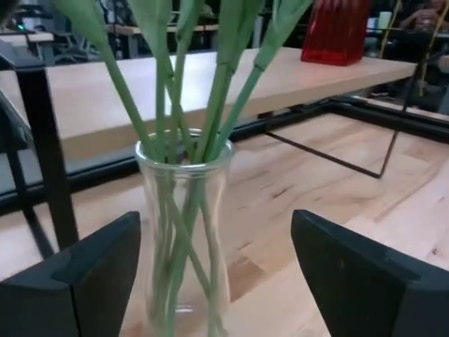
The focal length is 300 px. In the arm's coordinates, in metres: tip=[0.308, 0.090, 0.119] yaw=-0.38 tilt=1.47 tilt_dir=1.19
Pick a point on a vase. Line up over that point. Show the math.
Vase: at (182, 233)
Spot straight below the gripper: below the image
Offset right in the image ≈ -0.013 m
Offset up in the image ≈ 0.027 m
Image right, in the arm's axes = (cos(yaw), sin(yaw)) = (cos(-0.38), sin(-0.38)) = (0.929, -0.371)
Image up, in the arm's axes = (-sin(yaw), cos(yaw)) = (0.371, 0.929)
Move = offset right * image right + offset up * image up = -0.013 * (0.929, -0.371) + 0.027 * (0.371, 0.929) = (-0.002, 0.030) m
Goal = tip + move = (0.308, 0.090) + (-0.002, 0.030) = (0.306, 0.120) m
Length of the move = sqrt((-0.002)^2 + 0.030^2) = 0.030 m
Lined up before moving (within 0.02 m)? 0.030 >= 0.02, so no
